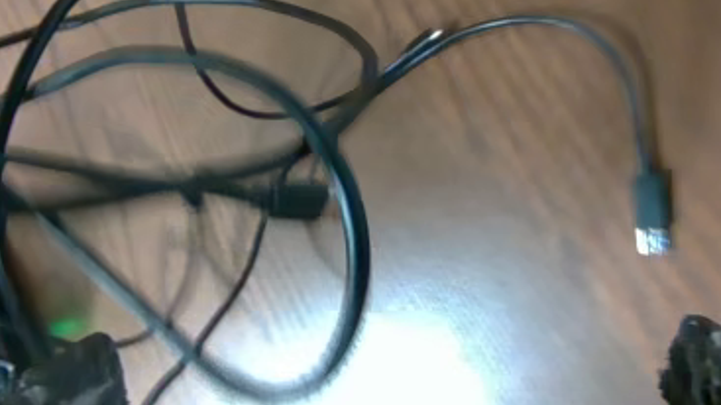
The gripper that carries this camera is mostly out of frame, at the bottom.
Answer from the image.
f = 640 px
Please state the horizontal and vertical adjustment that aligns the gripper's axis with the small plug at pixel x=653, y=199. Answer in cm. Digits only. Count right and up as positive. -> 13.4, -7.8
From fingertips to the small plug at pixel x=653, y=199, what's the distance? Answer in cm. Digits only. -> 25.8
